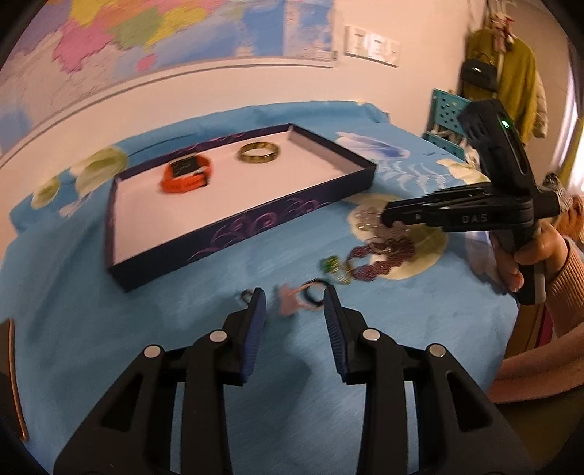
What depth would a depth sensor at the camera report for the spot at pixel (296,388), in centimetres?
11.0
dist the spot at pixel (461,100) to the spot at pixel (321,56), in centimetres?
68.0
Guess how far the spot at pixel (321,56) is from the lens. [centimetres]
40.1
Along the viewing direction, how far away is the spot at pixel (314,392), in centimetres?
10.8
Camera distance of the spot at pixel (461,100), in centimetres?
60.3
